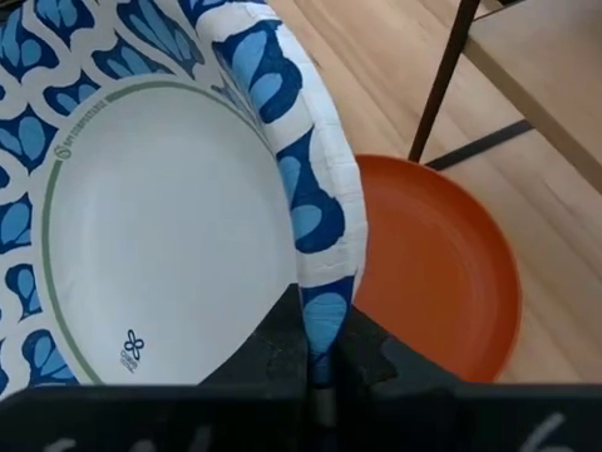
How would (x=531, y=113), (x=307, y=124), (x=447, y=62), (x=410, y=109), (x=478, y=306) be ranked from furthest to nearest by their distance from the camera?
1. (x=410, y=109)
2. (x=478, y=306)
3. (x=447, y=62)
4. (x=531, y=113)
5. (x=307, y=124)

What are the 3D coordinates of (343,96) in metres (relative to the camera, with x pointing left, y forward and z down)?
(-0.040, 0.396, -0.125)

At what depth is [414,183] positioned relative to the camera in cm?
32.6

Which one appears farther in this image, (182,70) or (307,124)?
(182,70)

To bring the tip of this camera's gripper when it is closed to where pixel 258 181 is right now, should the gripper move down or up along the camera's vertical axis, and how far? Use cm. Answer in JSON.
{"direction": "up", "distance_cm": 3.4}

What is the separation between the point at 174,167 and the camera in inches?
5.90

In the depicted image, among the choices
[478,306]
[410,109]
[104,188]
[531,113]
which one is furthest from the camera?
[410,109]

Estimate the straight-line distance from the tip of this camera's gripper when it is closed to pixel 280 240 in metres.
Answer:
0.03

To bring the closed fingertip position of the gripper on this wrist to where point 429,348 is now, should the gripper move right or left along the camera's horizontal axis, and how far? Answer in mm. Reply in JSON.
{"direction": "right", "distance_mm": 83}

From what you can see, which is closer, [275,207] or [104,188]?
[275,207]

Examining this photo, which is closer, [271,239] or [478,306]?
[271,239]

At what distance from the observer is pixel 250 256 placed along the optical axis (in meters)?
0.14

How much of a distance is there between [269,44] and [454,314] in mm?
254

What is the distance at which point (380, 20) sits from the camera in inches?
17.30

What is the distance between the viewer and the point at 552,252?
1.035 ft

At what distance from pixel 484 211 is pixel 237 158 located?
0.737 ft

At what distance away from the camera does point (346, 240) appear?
0.252 ft

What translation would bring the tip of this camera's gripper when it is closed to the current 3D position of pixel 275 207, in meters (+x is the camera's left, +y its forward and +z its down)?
(0.012, 0.021, -0.025)

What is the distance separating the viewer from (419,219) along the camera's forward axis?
1.051ft

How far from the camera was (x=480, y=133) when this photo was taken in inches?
14.44

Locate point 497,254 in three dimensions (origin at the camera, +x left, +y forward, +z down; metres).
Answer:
(-0.135, 0.291, 0.020)

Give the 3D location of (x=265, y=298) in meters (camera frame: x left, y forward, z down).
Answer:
(0.012, 0.136, 0.024)

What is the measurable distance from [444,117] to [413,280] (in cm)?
16.4

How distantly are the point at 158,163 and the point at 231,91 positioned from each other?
0.05 meters

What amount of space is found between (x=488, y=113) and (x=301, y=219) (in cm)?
35.6

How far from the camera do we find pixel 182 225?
0.15 m

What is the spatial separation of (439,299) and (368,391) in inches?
9.86
